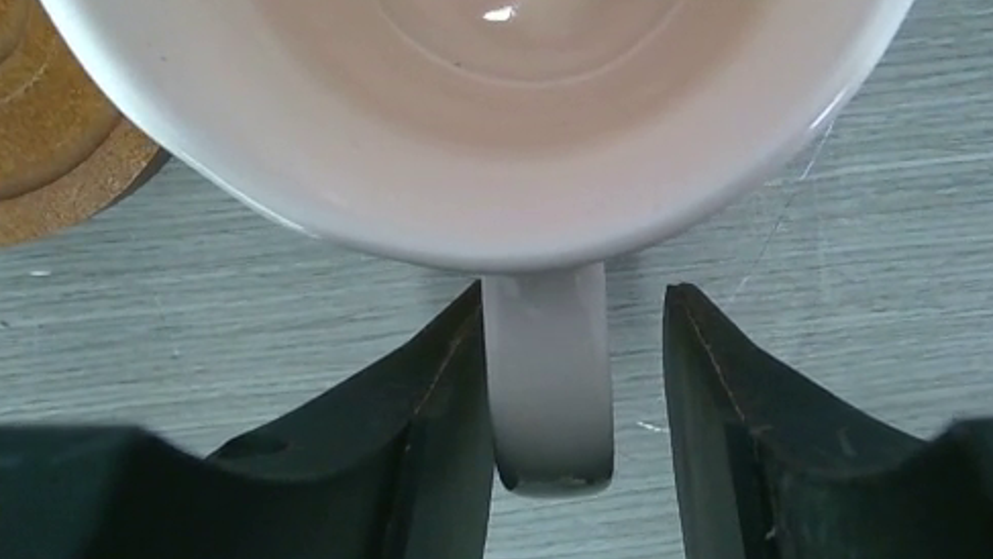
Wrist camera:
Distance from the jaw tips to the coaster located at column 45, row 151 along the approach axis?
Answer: roughly 1.2 in
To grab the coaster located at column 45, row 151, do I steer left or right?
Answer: left
